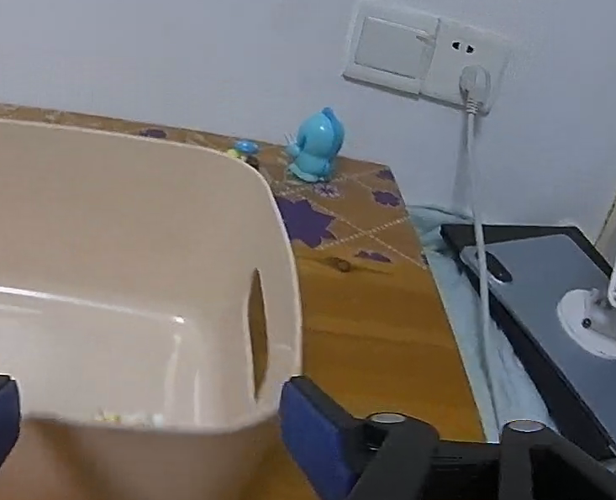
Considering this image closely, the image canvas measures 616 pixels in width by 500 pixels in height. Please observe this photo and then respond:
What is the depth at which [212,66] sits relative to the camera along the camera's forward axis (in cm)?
62.9

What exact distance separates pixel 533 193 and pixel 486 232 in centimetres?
10.5

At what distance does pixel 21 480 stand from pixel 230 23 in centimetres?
52.0

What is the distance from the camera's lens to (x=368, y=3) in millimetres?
606

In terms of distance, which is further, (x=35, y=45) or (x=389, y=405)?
(x=35, y=45)

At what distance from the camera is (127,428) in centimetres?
17.8

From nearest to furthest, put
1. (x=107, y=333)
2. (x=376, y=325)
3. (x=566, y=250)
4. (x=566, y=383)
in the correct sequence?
1. (x=107, y=333)
2. (x=376, y=325)
3. (x=566, y=383)
4. (x=566, y=250)

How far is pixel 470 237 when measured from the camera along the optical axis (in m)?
0.69

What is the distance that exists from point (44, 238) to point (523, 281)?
0.47 metres

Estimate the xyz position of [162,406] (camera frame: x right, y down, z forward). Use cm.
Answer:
(-7.9, 8.8, 33.8)

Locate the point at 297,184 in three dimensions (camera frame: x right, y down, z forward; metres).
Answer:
(-0.009, -0.064, 0.614)

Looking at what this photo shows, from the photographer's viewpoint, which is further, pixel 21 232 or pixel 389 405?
pixel 389 405

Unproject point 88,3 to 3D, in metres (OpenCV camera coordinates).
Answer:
(-0.213, -0.253, 0.575)

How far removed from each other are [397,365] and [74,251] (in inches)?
8.96

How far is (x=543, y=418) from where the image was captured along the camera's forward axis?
520 millimetres

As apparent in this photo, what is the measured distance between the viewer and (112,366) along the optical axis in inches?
13.84

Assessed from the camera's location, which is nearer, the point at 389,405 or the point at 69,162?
the point at 69,162

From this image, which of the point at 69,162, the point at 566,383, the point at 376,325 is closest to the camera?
the point at 69,162

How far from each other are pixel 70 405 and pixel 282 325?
146 mm

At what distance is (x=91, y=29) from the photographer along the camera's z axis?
0.59 m

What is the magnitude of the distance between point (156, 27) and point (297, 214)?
0.798 ft

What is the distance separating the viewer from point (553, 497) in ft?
0.28

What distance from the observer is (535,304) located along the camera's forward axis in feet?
1.99
